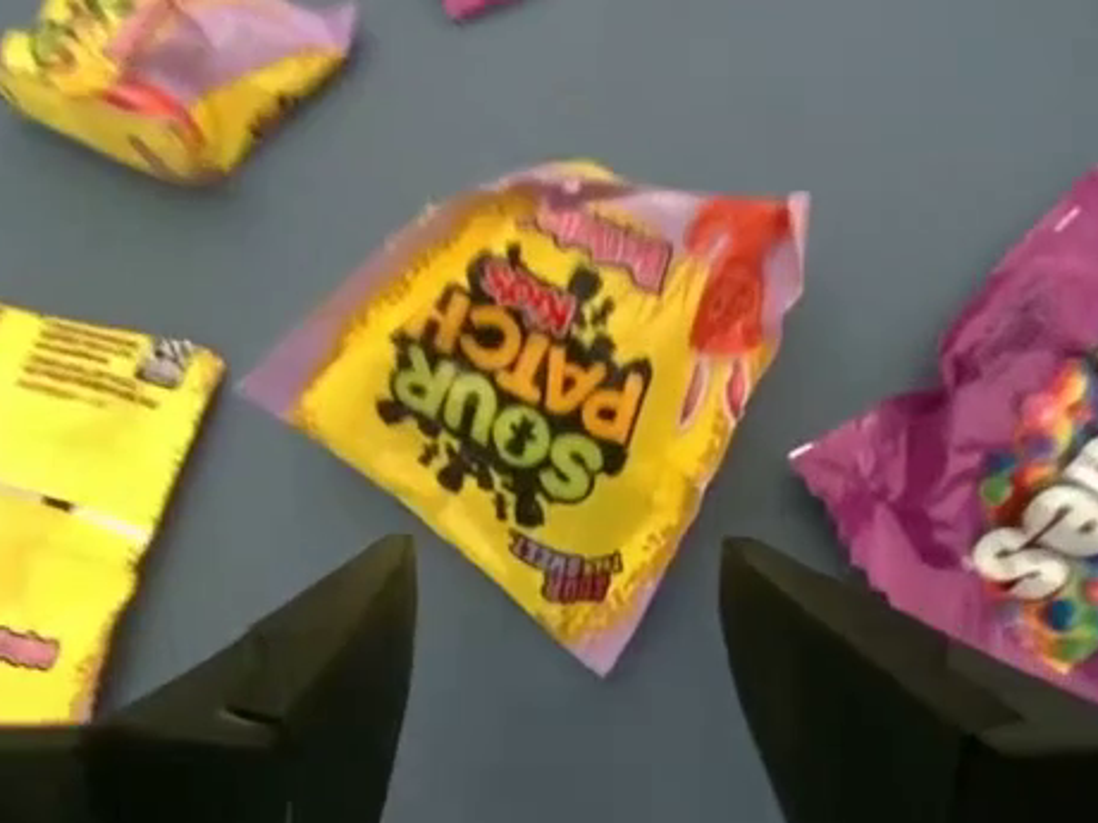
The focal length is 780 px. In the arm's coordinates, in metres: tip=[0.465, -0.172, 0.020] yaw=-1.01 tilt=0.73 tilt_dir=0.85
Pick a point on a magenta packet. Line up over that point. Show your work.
Magenta packet: at (1072, 478)
Going straight down, the gripper lands at: (586, 573)
Offset right in the picture ≈ 0.069 m
Offset up in the picture ≈ 0.011 m
Picture right, in the arm's axes = (cos(yaw), sin(yaw)) = (cos(-1.01), sin(-1.01)) = (0.532, -0.847)
Picture up, in the arm's axes = (-sin(yaw), cos(yaw)) = (0.847, 0.532)
Move = offset right × picture right + offset up × picture up = 0.069 × (0.532, -0.847) + 0.011 × (0.847, 0.532) = (0.046, -0.053) m
Goal = tip + move = (0.465, -0.172) + (0.046, -0.053) = (0.511, -0.225) m
Length of the move = √(0.046² + (-0.053)²) = 0.070 m
Lined up to begin with (within 0.02 m)? 0.070 ≥ 0.02, so no
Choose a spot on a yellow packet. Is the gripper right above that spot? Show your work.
Yellow packet: at (535, 409)
Going straight down, the gripper lands at: (586, 573)
Offset right in the picture ≈ -0.005 m
Offset up in the picture ≈ 0.022 m
Picture right, in the arm's axes = (cos(yaw), sin(yaw)) = (cos(-1.01), sin(-1.01)) = (0.532, -0.847)
Picture up, in the arm's axes = (-sin(yaw), cos(yaw)) = (0.847, 0.532)
Move = offset right × picture right + offset up × picture up = -0.005 × (0.532, -0.847) + 0.022 × (0.847, 0.532) = (0.016, 0.016) m
Goal = tip + move = (0.465, -0.172) + (0.016, 0.016) = (0.481, -0.156) m
Length of the move = √(0.016² + 0.016²) = 0.023 m
Lined up (within 0.02 m)? 0.023 ≥ 0.02, so no
